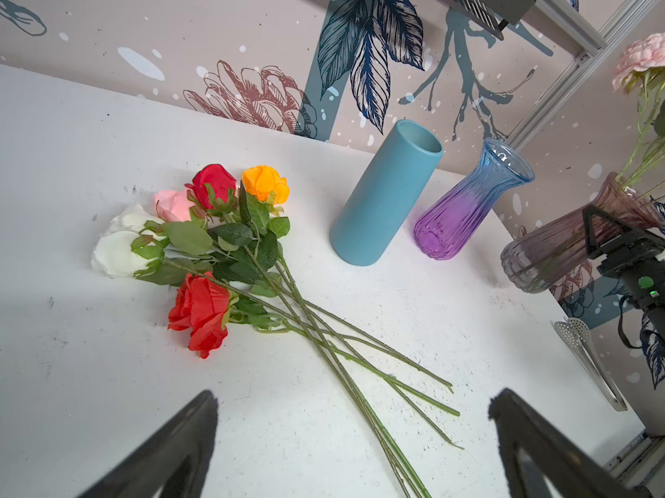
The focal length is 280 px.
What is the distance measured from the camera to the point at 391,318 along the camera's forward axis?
44.2 cm

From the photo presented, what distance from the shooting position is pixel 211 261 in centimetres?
36.1

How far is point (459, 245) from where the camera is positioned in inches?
21.14

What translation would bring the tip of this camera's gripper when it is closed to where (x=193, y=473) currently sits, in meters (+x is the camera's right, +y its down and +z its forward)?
(-0.047, 0.012, -0.008)

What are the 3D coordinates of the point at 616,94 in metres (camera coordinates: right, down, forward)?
(0.674, -0.343, 0.604)

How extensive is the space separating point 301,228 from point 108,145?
29.9 cm

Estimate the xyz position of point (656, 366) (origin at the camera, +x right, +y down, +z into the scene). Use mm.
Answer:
(687, 234, 544)

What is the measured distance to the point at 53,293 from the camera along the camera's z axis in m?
0.304

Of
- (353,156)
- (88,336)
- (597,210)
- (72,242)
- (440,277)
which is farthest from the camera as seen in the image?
(353,156)

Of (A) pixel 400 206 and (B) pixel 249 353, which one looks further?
(A) pixel 400 206

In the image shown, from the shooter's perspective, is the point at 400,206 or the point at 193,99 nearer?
the point at 400,206

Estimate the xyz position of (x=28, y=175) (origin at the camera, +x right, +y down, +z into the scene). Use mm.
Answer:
(-361, -83, 363)

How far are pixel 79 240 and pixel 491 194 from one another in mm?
576

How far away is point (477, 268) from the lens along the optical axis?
61.1 centimetres

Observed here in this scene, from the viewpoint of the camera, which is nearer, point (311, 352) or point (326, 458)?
point (326, 458)

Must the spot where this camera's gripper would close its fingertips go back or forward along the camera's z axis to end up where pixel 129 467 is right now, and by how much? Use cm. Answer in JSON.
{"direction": "back", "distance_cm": 2.6}

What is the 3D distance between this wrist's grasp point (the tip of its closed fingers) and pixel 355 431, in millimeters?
278

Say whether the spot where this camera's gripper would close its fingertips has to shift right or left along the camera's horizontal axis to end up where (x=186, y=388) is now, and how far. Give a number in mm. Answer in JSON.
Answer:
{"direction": "left", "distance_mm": 151}

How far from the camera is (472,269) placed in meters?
0.603

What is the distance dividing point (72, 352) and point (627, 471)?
0.808 metres

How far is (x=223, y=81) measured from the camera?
1.788 feet

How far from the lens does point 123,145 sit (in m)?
0.443

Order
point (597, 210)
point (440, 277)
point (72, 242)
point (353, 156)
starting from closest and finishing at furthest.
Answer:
1. point (72, 242)
2. point (597, 210)
3. point (440, 277)
4. point (353, 156)

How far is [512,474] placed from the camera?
3.19 inches

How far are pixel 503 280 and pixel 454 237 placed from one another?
0.714 feet

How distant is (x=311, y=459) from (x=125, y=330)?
0.227 metres

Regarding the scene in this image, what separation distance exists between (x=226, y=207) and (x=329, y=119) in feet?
1.274
